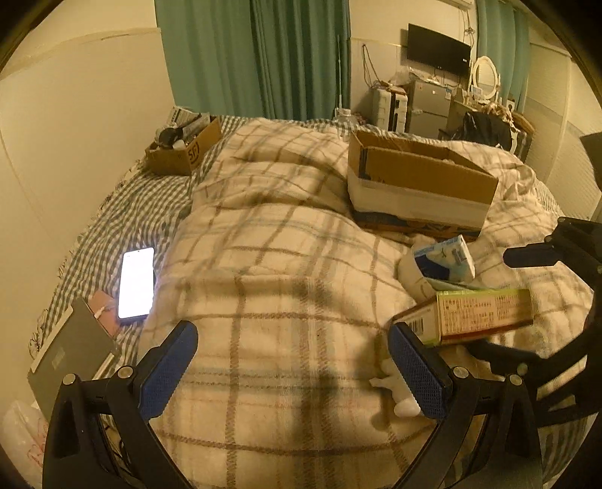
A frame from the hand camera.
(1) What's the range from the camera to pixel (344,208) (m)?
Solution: About 0.301 m.
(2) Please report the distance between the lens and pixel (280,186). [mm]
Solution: About 308 mm.
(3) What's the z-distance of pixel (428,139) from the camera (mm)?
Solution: About 554 mm.
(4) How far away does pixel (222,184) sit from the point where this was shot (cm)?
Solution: About 34.8 cm.
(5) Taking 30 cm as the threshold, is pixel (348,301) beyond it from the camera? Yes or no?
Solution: No.
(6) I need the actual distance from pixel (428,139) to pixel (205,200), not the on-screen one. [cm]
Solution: About 65.4 cm.
